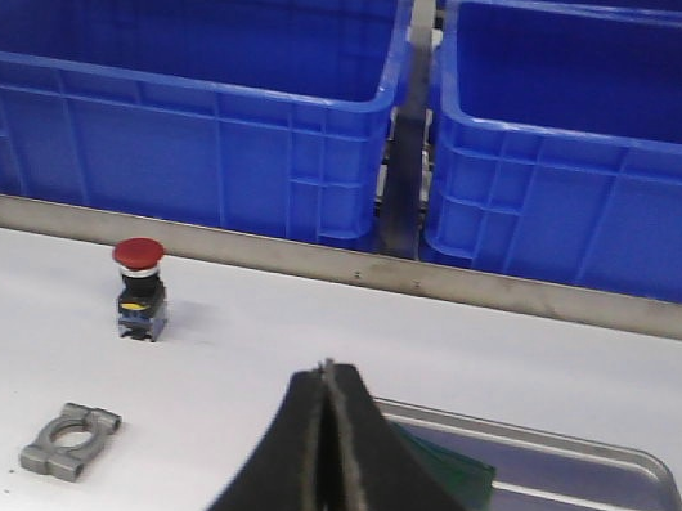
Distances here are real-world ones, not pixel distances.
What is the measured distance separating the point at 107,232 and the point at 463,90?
0.46 metres

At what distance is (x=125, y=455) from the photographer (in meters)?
0.41

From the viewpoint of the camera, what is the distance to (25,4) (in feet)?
2.24

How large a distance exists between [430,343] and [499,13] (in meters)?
0.42

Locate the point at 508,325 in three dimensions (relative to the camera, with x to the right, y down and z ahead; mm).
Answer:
(150, 62, 579)

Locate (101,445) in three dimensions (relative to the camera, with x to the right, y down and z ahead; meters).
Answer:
(-0.153, 0.121, 0.403)

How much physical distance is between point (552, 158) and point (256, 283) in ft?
0.92

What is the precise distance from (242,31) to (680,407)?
62.3 cm

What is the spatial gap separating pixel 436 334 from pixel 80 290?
1.033 feet

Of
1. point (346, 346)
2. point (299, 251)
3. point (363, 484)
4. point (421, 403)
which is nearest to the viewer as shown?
point (363, 484)

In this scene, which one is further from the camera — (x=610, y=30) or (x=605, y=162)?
(x=610, y=30)

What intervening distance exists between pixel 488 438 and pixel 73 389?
0.30 meters

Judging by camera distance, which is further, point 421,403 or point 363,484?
point 421,403

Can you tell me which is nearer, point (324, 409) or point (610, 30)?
point (324, 409)

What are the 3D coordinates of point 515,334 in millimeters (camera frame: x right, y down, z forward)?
(153, 69, 569)

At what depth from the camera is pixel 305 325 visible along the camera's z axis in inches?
21.48

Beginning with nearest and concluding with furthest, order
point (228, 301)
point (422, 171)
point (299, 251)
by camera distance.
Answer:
point (228, 301)
point (299, 251)
point (422, 171)

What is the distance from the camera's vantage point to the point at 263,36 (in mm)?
792

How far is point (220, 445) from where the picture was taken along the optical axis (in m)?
0.42

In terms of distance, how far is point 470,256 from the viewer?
23.05 inches

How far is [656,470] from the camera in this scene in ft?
1.44

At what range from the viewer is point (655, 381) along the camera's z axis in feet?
1.75

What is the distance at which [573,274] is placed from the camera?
22.99 inches
